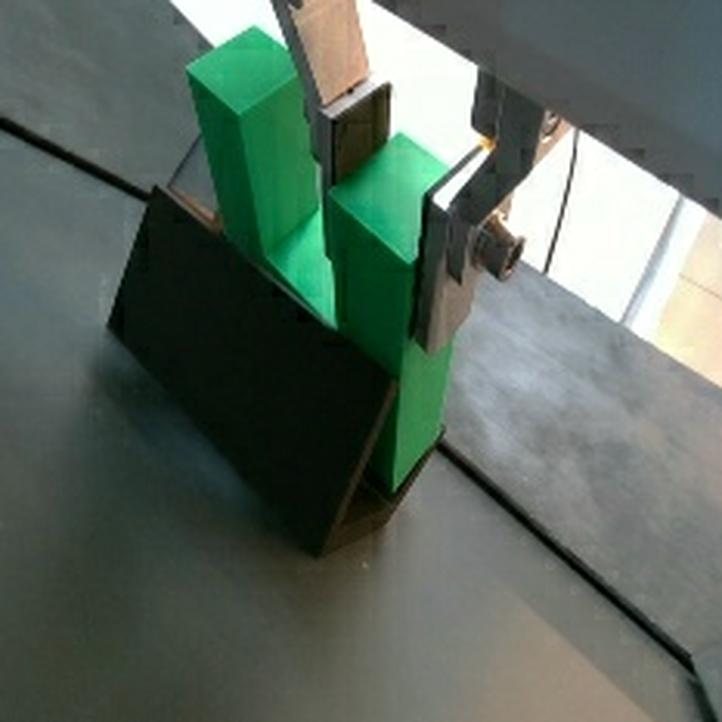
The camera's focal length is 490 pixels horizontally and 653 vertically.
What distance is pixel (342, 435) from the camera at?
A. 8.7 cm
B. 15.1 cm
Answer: B. 15.1 cm
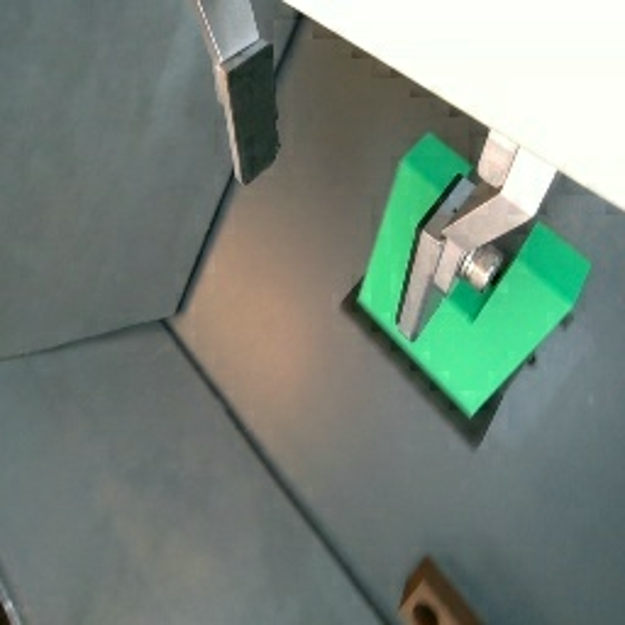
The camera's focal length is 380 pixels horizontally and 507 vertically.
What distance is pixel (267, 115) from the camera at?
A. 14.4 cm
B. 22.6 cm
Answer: A. 14.4 cm
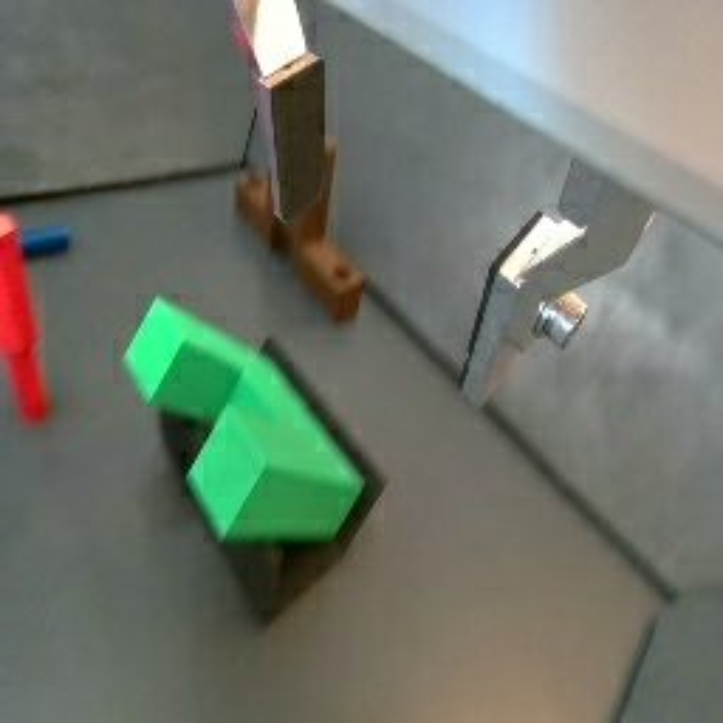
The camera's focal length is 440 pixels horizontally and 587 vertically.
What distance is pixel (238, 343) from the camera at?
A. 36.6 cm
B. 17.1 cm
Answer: A. 36.6 cm
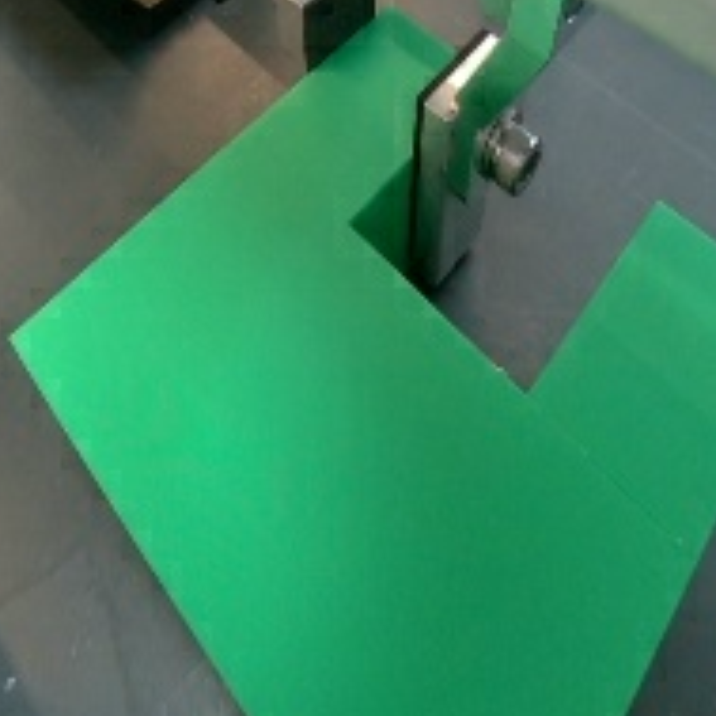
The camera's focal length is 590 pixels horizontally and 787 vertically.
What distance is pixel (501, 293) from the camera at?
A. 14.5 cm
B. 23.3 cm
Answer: A. 14.5 cm
